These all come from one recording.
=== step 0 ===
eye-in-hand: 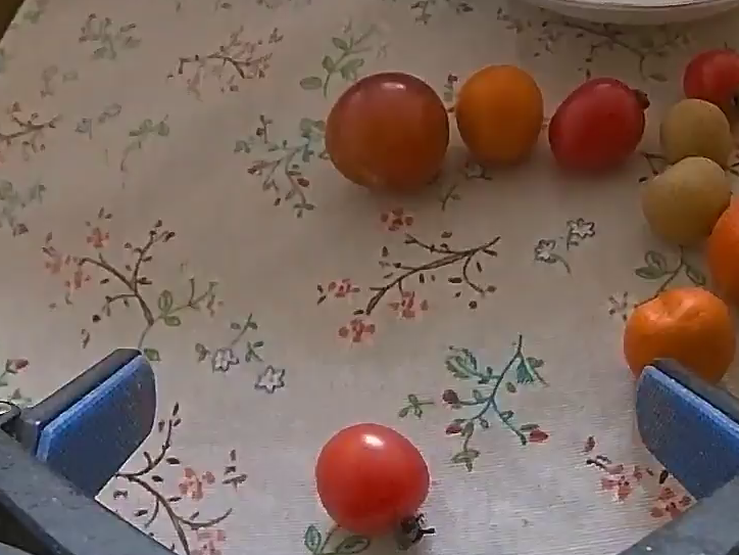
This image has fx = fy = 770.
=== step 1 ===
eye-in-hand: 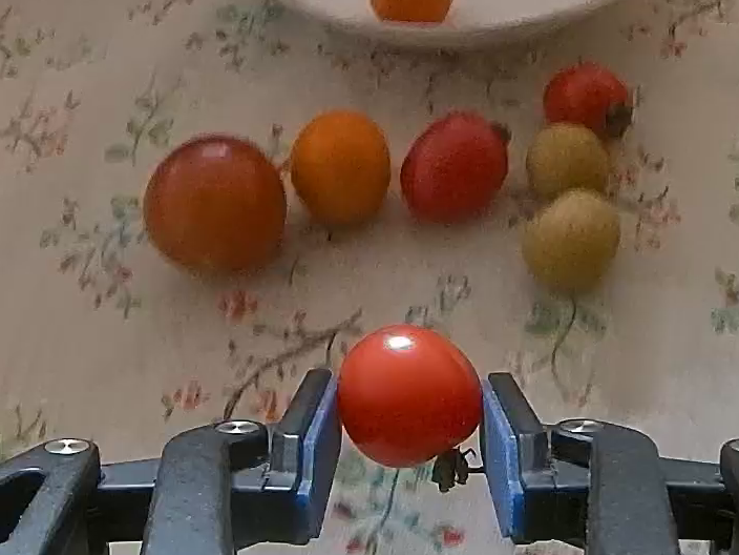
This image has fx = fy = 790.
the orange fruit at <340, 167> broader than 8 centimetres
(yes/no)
no

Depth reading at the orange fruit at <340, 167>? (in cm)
23.4

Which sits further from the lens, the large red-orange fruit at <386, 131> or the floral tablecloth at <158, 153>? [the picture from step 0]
floral tablecloth

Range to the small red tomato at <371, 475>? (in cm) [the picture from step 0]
18.2

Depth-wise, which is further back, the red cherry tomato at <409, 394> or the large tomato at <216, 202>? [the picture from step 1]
large tomato

